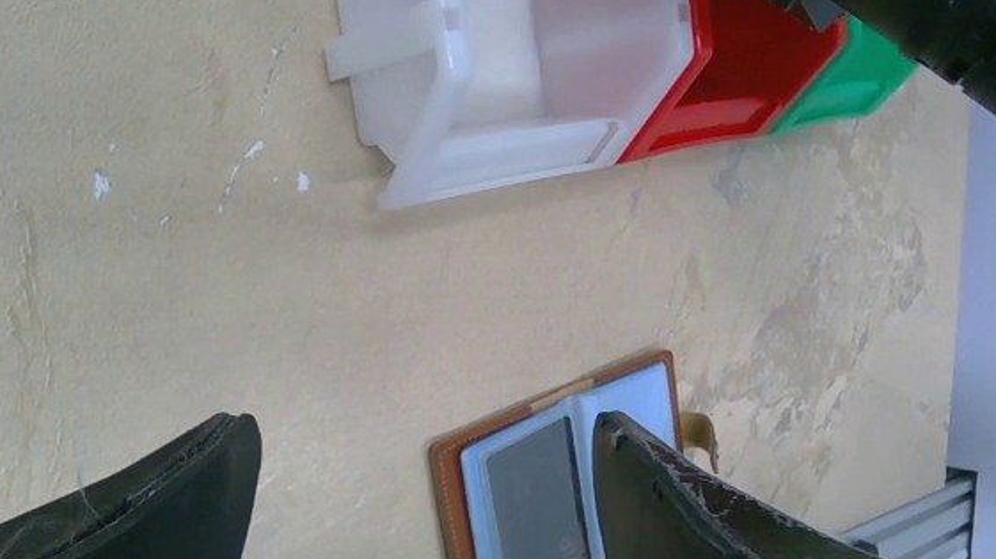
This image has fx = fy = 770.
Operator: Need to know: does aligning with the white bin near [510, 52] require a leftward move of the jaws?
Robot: Nope
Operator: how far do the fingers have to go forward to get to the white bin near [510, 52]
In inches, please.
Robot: Around 9.0 in to go.
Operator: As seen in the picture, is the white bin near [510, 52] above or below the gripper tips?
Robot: The white bin near [510, 52] appears above the gripper tips in the picture.
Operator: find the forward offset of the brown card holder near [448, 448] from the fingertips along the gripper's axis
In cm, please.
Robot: About 9.4 cm, forward only.
